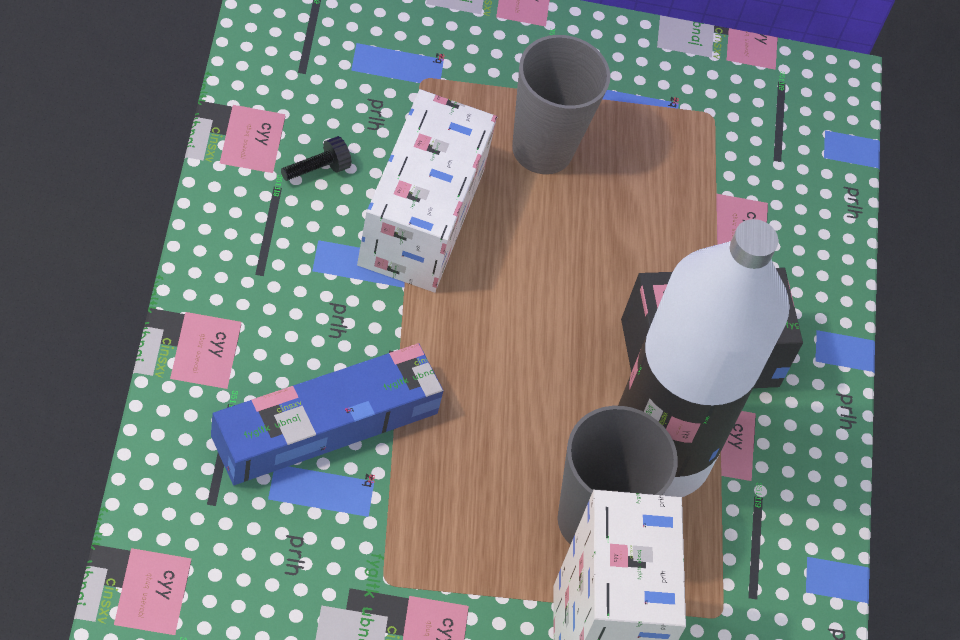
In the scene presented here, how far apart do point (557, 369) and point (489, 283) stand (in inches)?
3.76

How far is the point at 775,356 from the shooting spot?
1.72 meters

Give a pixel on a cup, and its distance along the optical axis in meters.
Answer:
(614, 460), 1.652 meters

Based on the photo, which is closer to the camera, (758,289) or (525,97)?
(758,289)

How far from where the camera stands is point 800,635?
1650 mm

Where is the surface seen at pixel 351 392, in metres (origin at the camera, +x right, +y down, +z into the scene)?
(-0.099, 0.056, 1.658)

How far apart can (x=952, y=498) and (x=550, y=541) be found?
3.236 feet

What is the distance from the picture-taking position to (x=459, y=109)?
5.785 feet

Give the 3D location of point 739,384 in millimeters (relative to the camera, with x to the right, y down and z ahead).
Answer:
(187, 46, 1544)

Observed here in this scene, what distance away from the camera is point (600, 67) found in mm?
1779

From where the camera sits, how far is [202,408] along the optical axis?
1.68 meters

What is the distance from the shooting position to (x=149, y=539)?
1.61 meters

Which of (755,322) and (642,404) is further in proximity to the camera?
(642,404)

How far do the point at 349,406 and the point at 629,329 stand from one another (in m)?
0.25

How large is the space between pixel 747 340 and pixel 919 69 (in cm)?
145.1

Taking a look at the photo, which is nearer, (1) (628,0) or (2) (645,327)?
(2) (645,327)

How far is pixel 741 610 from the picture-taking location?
5.426ft

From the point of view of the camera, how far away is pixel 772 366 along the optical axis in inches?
68.09
